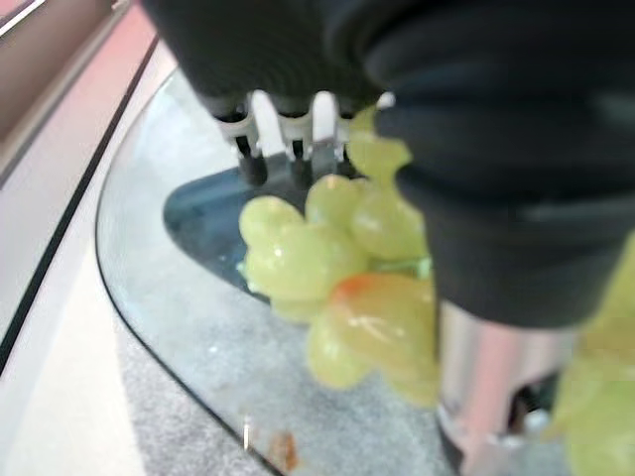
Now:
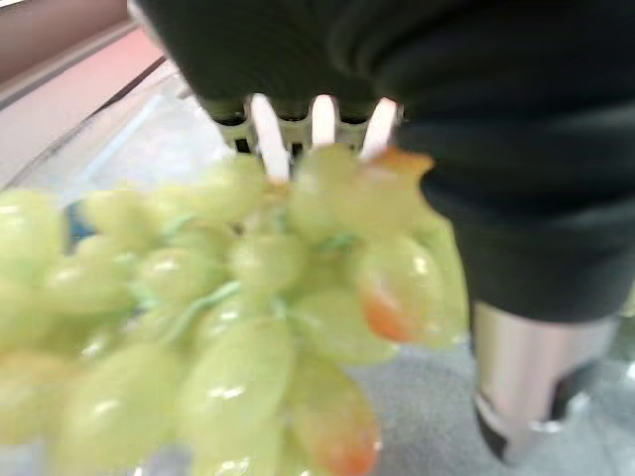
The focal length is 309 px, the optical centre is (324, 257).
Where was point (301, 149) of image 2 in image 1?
on the gripper
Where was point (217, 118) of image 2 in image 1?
on the gripper
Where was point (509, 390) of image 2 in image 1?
on the gripper
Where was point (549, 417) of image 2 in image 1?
on the gripper
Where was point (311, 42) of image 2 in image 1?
on the gripper
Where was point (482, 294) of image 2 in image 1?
on the gripper
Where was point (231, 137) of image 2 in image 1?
on the gripper
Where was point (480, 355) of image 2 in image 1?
on the gripper
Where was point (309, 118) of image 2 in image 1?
on the gripper
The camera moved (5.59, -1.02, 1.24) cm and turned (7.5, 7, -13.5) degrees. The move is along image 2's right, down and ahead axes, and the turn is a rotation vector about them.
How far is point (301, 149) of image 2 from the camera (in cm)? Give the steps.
In image 1: it moves with the camera, so can't triangulate
Depth by eye ≈ 13.3 cm
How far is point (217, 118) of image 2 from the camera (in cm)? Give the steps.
In image 1: it moves with the camera, so can't triangulate
Depth by eye ≈ 11.3 cm
